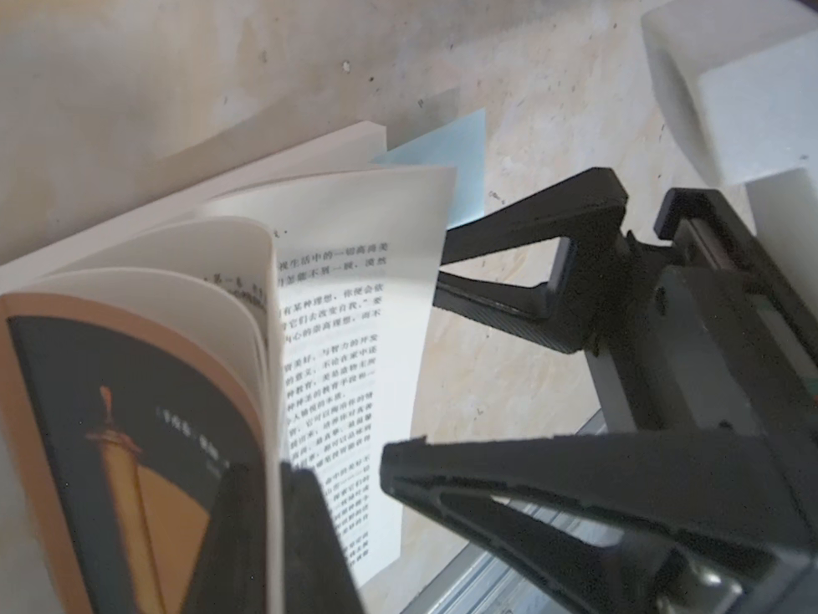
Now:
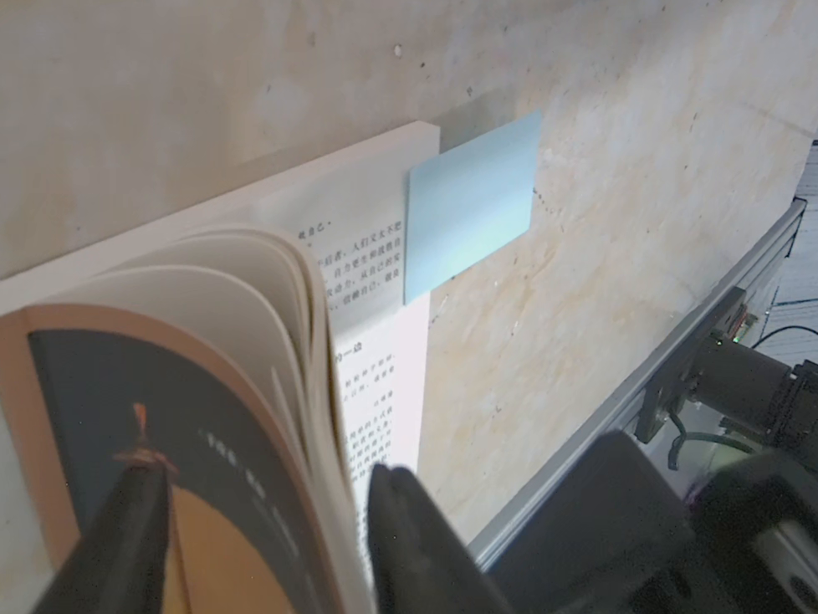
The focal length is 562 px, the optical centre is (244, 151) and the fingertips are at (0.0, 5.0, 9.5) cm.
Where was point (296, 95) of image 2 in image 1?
[252, 106]
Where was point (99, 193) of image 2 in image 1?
[75, 190]
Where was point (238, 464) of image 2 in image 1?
[201, 442]
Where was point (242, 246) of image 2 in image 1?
[203, 235]
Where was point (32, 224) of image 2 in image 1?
[16, 215]
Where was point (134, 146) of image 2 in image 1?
[104, 149]
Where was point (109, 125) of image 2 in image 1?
[81, 130]
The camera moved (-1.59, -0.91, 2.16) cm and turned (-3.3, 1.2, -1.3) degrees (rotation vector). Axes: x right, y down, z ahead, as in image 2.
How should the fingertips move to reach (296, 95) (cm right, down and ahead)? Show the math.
Same point in image 1: (252, 106)
Lens distortion: small
Corrected for the turn = (252, 106) rotated by (3.3, -1.2, 1.3) degrees = (242, 73)
Disparity in x = 242 - 296 = -54 px
Pixels from centre = 242 - 244 = -2 px
Depth = (focal length * move right - pixels from centre * move ahead) / disparity = (562 * (-1.59) - (-2) * 2.16) / (-54) = (-893.58 - (-4.32)) / (-54) = -889.26 / (-54) = 16.5 cm
Right of the camera = (x - centre x) * depth / focal length = (296 - 244) * 16.5 / 562 = 1.5 cm
Down from the camera = (y - centre y) * depth / focal length = (95 - 151) * 16.5 / 562 = -1.6 cm
Offset = (right, down, depth) - fingertips = (1.5, -1.6, 16.5) - (0.0, 5.0, 9.5) = (1.5, -6.6, 7.0) cm
Would the fingertips close on that exact spot? no
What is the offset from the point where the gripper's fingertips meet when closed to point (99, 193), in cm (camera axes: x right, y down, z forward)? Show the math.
Same point in image 1: (75, 190)
Lens distortion: small
Corrected for the turn = (75, 190) rotated by (3.3, -1.2, 1.3) degrees = (62, 154)
Disparity in y = 154 - 193 = -39 px
Pixels from centre = 154 - 151 = 3 px
Depth = (focal length * move down - pixels from centre * move ahead) / disparity = (562 * (-0.91) - 3 * 2.16) / (-39) = (-511.42 - 6.48) / (-39) = -517.9 / (-39) = 13.3 cm
Right of the camera = (x - centre x) * depth / focal length = (99 - 244) * 13.3 / 562 = -3.4 cm
Down from the camera = (y - centre y) * depth / focal length = (193 - 151) * 13.3 / 562 = 1.0 cm
Offset = (right, down, depth) - fingertips = (-3.4, 1.0, 13.3) - (0.0, 5.0, 9.5) = (-3.4, -4.0, 3.8) cm
Would the fingertips close on that exact spot? no
